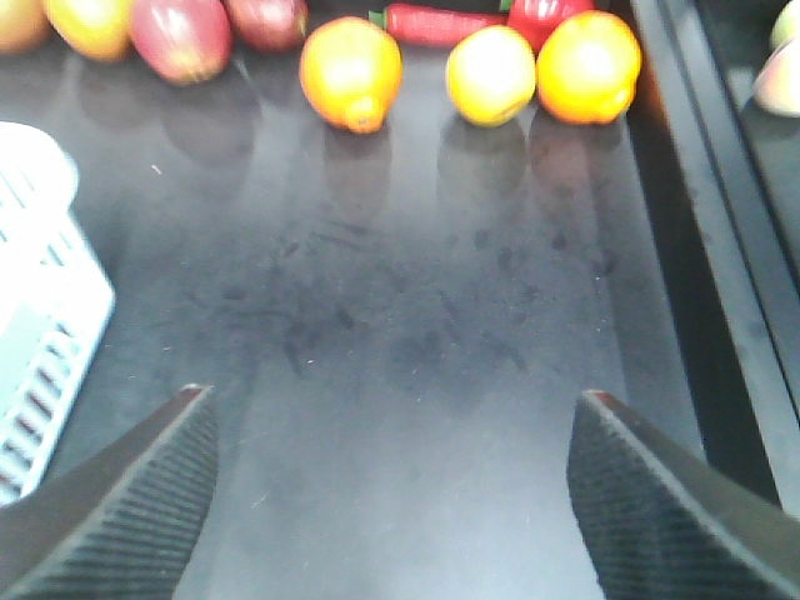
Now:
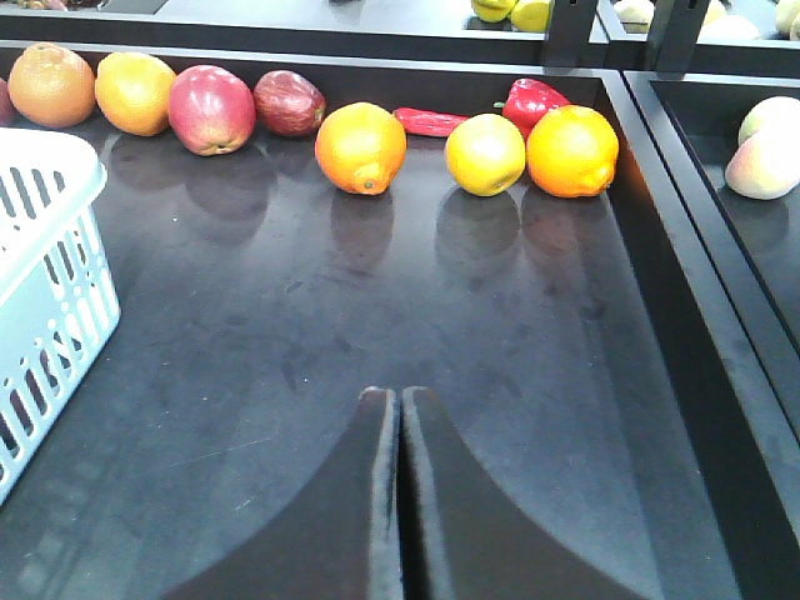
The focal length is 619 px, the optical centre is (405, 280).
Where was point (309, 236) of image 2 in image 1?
[302, 185]
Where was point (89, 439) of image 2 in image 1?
[101, 437]
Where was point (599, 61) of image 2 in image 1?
out of view
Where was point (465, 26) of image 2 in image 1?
out of view
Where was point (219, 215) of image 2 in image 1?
[203, 161]
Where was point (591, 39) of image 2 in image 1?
out of view
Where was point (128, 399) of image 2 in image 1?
[134, 391]
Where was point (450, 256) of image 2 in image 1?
[453, 204]
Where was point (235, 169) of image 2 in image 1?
[214, 97]
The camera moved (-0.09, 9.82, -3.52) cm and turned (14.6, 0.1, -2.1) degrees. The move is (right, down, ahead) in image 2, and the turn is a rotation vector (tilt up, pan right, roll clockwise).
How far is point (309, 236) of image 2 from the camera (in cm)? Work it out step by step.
In image 1: (302, 185)
Lens distortion: small
With the camera's turn undone = (302, 185) rotated by (-14.6, -0.1, 2.1) degrees = (302, 340)
Disparity in y = 340 - 236 = 104 px
Pixels from centre = 340 - 280 = 60 px
Depth = (focal length * move down - pixels from centre * move ahead) / disparity = (619 * 9.82 - 60 * (-3.52)) / 104 = (6078.58 - (-211.2)) / 104 = 6289.78 / 104 = 60.5 cm
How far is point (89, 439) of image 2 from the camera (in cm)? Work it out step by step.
In image 1: (101, 437)
Lens distortion: small
With the camera's turn undone = (101, 437) rotated by (-14.6, -0.1, 2.1) degrees = (59, 608)
Disparity in y = 608 - 439 = 169 px
Pixels from centre = 608 - 280 = 328 px
Depth = (focal length * move down - pixels from centre * move ahead) / disparity = (619 * 9.82 - 328 * (-3.52)) / 169 = (6078.58 - (-1154.56)) / 169 = 7233.14 / 169 = 42.8 cm
